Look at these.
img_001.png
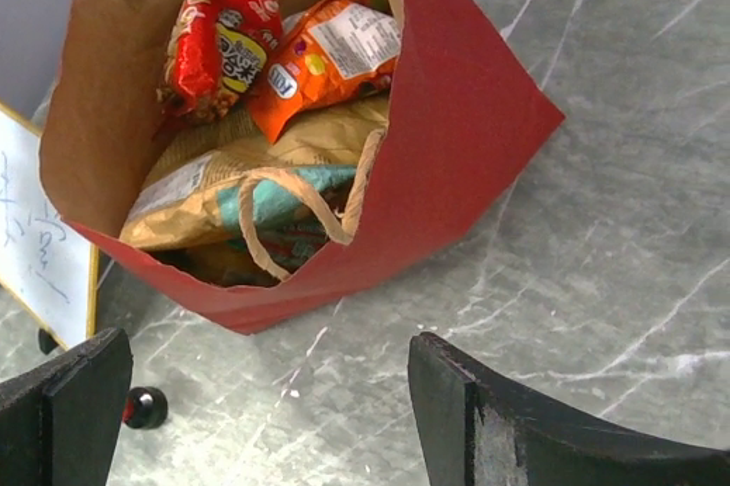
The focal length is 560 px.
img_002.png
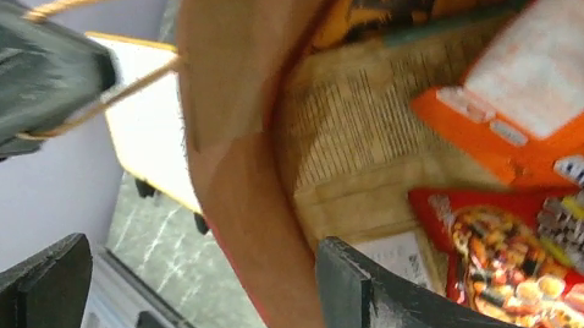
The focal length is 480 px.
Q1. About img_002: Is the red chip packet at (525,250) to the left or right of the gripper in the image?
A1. right

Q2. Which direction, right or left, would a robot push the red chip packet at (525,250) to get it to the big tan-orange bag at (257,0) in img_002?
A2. left

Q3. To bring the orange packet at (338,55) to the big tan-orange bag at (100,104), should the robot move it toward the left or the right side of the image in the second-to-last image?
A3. left

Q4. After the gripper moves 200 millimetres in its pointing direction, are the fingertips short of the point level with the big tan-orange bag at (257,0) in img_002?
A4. no

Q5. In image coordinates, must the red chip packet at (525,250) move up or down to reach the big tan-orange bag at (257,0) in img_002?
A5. up

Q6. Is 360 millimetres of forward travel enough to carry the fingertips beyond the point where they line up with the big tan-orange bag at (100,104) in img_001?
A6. yes

